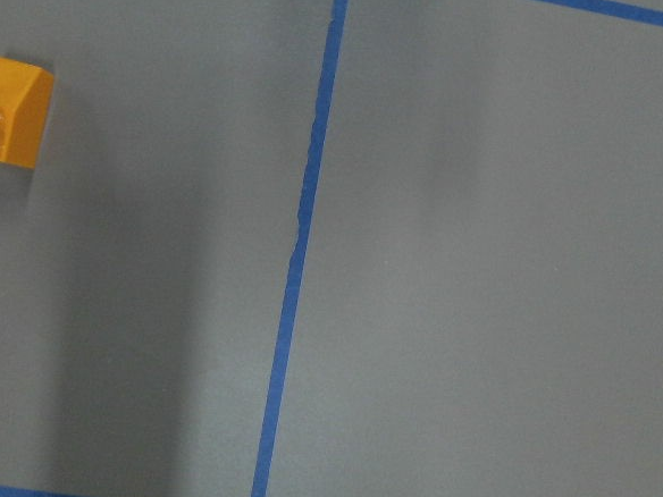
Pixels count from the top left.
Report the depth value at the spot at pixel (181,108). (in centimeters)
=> Around 34.8 cm.
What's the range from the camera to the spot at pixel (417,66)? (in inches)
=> Around 14.1 in.
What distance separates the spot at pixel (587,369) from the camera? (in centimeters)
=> Around 38.2 cm.
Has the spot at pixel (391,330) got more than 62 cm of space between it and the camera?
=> No.
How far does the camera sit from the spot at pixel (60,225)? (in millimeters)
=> Around 346 mm.
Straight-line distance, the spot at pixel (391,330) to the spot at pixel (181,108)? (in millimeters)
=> Around 208 mm.
